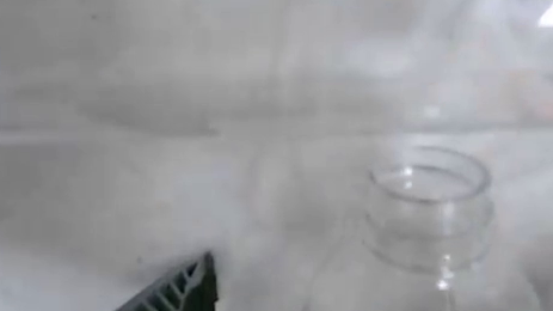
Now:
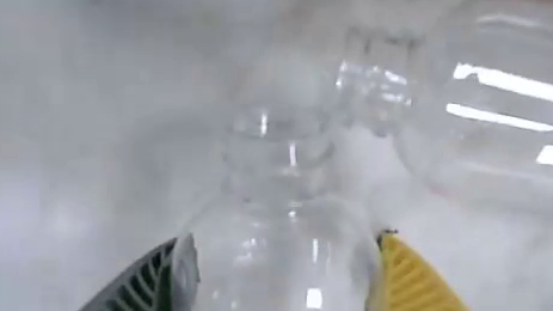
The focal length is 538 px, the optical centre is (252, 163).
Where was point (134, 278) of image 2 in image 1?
on the gripper
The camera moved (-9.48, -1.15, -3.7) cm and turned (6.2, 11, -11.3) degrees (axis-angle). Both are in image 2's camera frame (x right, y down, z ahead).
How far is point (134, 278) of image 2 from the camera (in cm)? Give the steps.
Match in image 1: it moves with the camera, so can't triangulate
Depth by eye ≈ 10.9 cm
